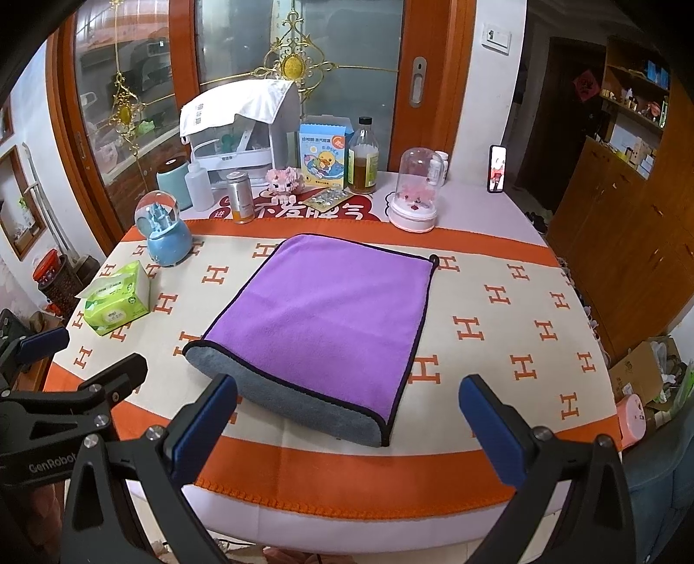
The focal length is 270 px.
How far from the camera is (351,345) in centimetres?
36.6

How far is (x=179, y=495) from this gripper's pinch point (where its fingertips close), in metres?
0.097

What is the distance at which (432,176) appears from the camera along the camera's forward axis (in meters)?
0.469

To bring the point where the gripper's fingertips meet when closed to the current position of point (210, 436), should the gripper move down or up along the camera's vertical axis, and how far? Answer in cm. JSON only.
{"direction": "down", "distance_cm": 1.8}

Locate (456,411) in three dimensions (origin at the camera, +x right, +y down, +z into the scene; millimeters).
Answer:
(144, 150, 308)

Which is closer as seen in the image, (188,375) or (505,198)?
(188,375)

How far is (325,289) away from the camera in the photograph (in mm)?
427

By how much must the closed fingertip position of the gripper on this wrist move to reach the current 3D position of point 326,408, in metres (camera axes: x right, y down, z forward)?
(-0.026, 0.094, 0.165)

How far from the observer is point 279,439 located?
280 millimetres

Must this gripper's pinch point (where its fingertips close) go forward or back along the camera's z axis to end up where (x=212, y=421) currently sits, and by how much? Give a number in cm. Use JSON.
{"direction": "back", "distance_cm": 4.1}

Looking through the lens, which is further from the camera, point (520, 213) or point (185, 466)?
point (520, 213)

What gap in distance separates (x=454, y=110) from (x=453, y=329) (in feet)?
2.109

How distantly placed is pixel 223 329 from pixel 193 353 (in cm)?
6.6

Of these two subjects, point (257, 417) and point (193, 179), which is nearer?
point (257, 417)

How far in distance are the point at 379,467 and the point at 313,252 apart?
36.9 centimetres

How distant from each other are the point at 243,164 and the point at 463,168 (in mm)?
669

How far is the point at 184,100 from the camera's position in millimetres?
544

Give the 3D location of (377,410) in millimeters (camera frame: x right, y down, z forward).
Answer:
(37, 138, 306)

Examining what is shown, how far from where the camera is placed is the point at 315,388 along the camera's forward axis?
32.2 centimetres

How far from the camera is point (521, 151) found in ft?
7.387

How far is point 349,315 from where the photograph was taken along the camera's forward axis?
0.397 metres

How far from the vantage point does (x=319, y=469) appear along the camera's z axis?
0.853ft

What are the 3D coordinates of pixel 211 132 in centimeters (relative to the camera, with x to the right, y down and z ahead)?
(-36.8, -44.7, 54.5)

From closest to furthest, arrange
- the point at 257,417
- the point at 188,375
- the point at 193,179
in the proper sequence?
the point at 257,417, the point at 188,375, the point at 193,179

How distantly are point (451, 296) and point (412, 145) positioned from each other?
21.33 inches

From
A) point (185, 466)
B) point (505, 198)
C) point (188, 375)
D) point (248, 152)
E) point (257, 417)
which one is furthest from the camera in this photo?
point (505, 198)

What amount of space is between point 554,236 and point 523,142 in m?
1.319
